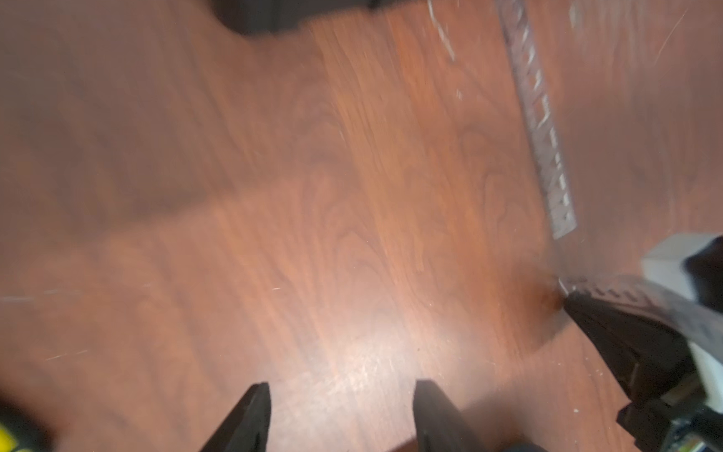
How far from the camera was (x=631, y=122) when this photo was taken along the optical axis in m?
0.297

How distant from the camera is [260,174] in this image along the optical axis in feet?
0.591

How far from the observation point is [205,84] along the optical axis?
16.6cm

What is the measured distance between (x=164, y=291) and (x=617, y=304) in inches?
13.71

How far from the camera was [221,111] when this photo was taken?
170 millimetres

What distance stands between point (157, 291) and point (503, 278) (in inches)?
10.46

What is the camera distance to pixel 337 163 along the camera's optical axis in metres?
0.197

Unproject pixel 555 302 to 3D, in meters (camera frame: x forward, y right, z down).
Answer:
(0.278, 0.185, 0.069)

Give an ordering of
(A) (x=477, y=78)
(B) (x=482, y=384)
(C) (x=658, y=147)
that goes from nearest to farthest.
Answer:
(A) (x=477, y=78)
(B) (x=482, y=384)
(C) (x=658, y=147)

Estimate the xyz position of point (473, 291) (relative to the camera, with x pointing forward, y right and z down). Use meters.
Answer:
(0.244, 0.094, 0.052)

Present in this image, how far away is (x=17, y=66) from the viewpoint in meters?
0.136

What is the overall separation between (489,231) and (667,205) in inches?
9.47

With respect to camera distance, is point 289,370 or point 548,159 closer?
point 289,370

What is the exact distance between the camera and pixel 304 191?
19.1 cm

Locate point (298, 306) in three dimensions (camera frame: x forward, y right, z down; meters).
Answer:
(0.194, -0.045, 0.053)

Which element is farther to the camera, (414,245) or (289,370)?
(414,245)

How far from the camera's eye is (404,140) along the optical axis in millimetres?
214

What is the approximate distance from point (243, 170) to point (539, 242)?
0.849ft

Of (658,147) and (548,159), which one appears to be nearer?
(548,159)

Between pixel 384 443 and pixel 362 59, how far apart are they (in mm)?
274

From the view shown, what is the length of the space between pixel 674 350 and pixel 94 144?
392 millimetres

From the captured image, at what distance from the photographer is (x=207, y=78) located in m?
0.167

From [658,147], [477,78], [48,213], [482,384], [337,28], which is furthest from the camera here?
[658,147]
